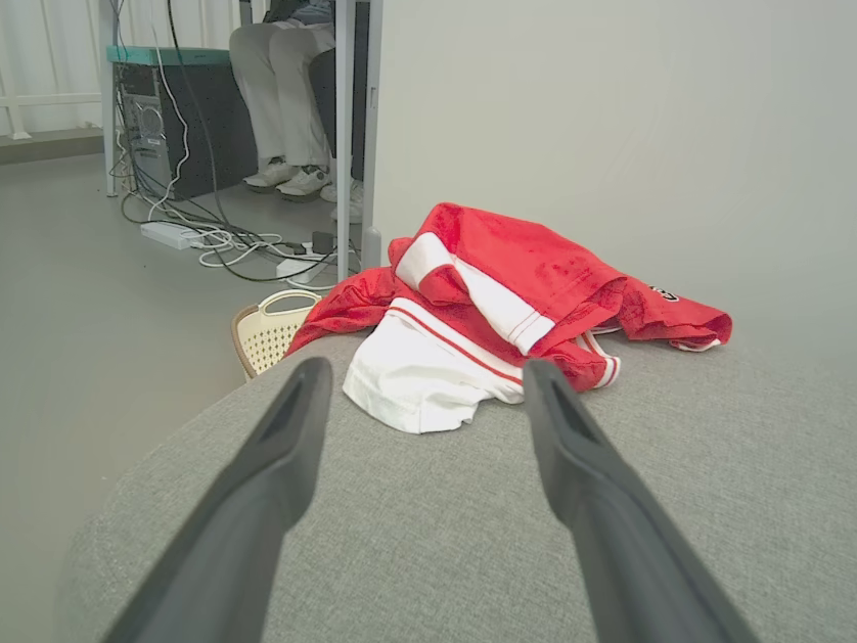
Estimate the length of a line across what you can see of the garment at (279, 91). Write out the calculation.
Physical span ≈ 45.4 cm
Opposite edges: (277, 155), (283, 21)
Span in pixels = √((283 - 277)² + (155 - 21)²) = 134 px
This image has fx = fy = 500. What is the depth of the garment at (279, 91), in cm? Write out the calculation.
Distance from the camera = focal length × physical span / span in pixels = 500 × 45.4 / 134 = 169.4 cm
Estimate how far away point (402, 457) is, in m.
0.30
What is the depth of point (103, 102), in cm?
155.1
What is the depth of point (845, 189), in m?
0.63
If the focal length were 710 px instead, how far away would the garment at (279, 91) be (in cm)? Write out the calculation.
Distance from the camera = focal length × physical span / span in pixels = 710 × 45.4 / 134 = 240.6 cm
